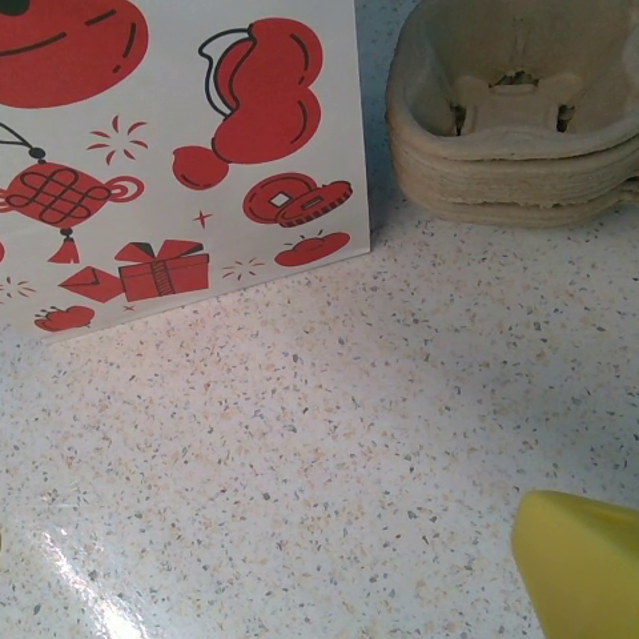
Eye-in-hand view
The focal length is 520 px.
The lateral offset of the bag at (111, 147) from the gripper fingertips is 5.0 cm left.
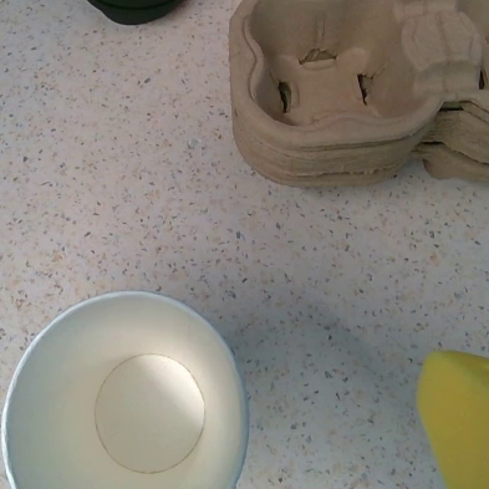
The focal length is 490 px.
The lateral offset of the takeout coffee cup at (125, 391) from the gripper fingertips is 3.7 cm left.
